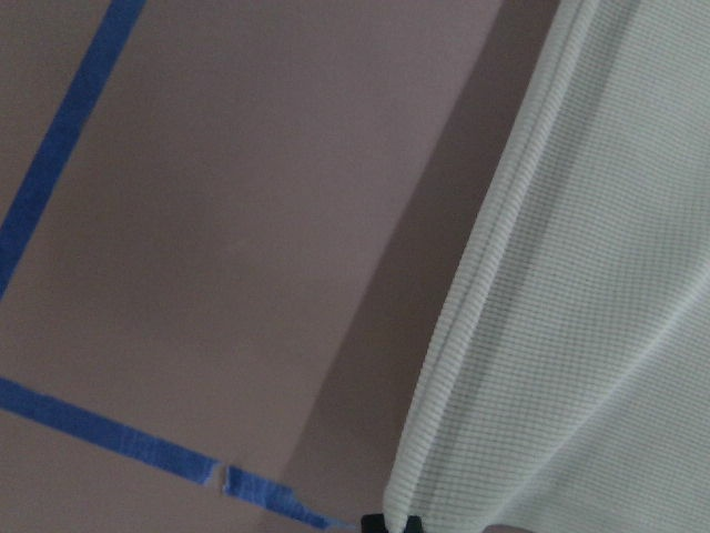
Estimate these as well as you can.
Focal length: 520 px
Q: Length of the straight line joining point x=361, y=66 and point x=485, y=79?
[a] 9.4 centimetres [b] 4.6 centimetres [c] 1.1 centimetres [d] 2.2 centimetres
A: b
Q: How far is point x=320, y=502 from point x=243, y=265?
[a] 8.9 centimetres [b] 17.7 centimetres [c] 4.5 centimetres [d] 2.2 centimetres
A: a
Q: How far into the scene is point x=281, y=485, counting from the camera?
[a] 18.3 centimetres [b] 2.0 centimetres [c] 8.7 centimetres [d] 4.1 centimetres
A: a
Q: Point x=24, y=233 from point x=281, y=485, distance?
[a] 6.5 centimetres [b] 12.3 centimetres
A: b
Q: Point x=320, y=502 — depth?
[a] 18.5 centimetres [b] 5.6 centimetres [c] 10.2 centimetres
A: a
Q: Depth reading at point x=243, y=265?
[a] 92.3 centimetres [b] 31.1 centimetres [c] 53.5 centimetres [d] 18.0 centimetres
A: d
